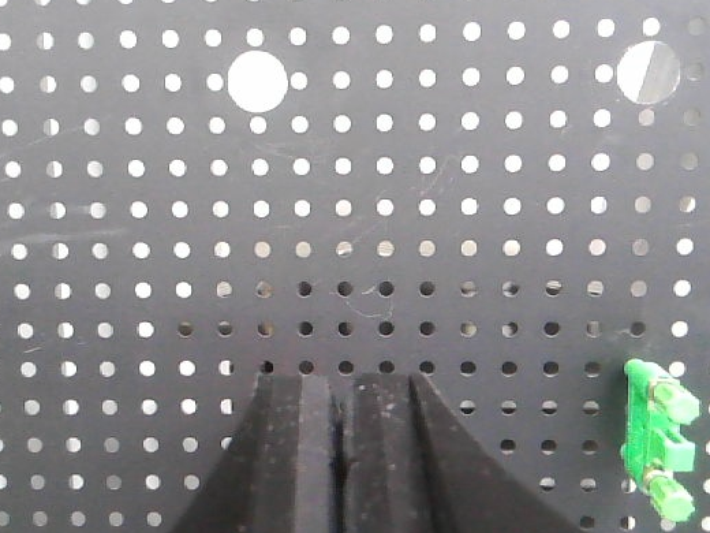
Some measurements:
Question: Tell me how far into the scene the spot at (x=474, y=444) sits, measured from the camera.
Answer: 9.0 centimeters

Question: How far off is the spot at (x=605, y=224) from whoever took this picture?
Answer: 25.7 centimeters

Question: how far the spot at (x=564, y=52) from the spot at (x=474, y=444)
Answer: 19.7 centimeters

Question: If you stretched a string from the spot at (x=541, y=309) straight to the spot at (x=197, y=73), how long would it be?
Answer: 15.9 centimeters

